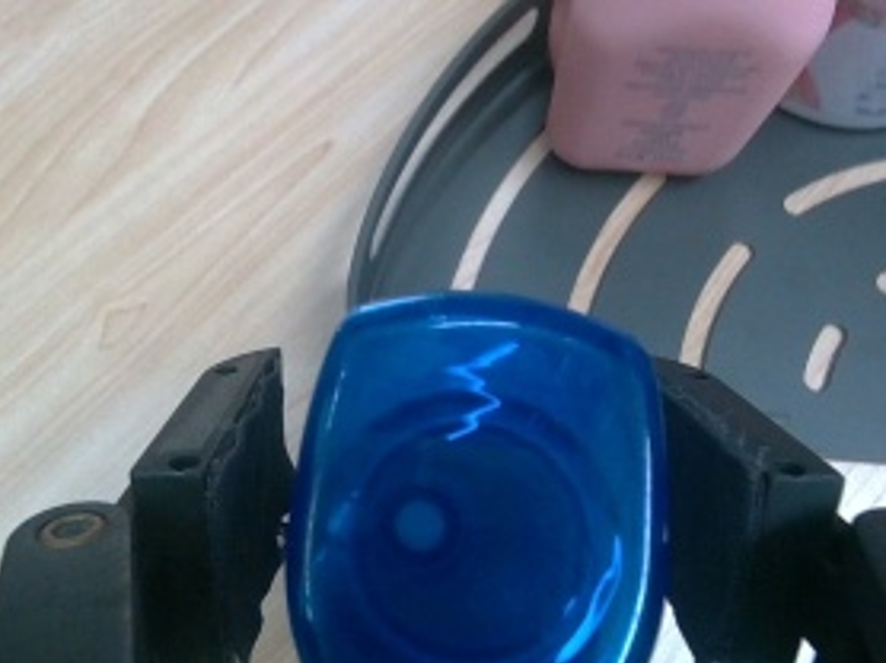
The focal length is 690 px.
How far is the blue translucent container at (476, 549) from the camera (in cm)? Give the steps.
Real size ≈ 4.5 cm
Opposite edges: (291, 527), (664, 527)
Size in the image = 664 - 291 = 373 px
Distance = focal length * real size / size in the image = 690 * 4.5 / 373 = 8.3 cm
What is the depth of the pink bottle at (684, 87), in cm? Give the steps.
Real size ≈ 6.5 cm
Opposite edges: (556, 87), (785, 87)
Size in the image = 785 - 556 = 229 px
Distance = focal length * real size / size in the image = 690 * 6.5 / 229 = 19.6 cm
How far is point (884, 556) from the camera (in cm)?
6.6
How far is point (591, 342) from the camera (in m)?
0.088
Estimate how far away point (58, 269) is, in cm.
25.1
